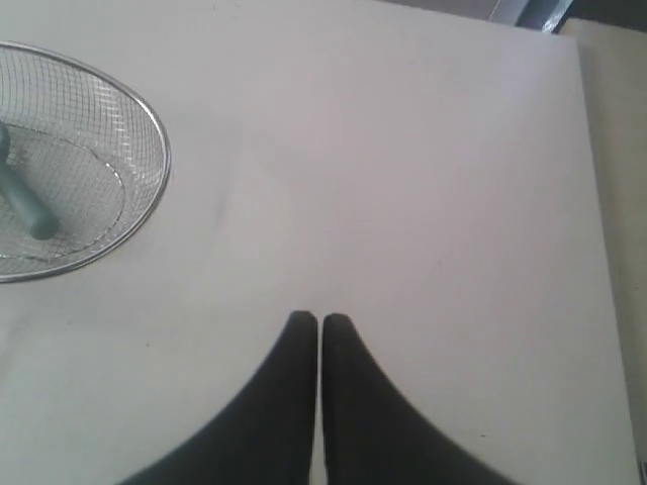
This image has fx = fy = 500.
(1) Range to the basket located at (153, 125)?
A. 44.2cm
B. 25.3cm
Solution: A
(2) Taking depth into account, what's the distance between the basket located at (153, 125) and point (387, 183)?
A. 6.6cm
B. 23.3cm
C. 12.3cm
Solution: B
(3) How much distance separates the camera from the peeler handle located at (25, 212)?
A. 19.9cm
B. 43.7cm
Solution: B
(4) Report the point-to-point distance between point (644, 424) and the peeler handle located at (25, 212).
A. 86.9cm
B. 36.1cm
C. 56.0cm
Solution: C
(5) How far away does point (200, 107) sit from the point where this was shot?
A. 35.0cm
B. 53.8cm
Solution: B
(6) distance from camera to point (265, 352)?
A. 24.8cm
B. 118.5cm
C. 41.7cm
D. 70.3cm
Solution: C
(7) Is point (149, 174) or is point (297, 351) the farther one from the camera?
A. point (149, 174)
B. point (297, 351)
Solution: A
(8) Need the farther of point (564, 409) and point (387, 183) from the camera.
A. point (387, 183)
B. point (564, 409)
Solution: A
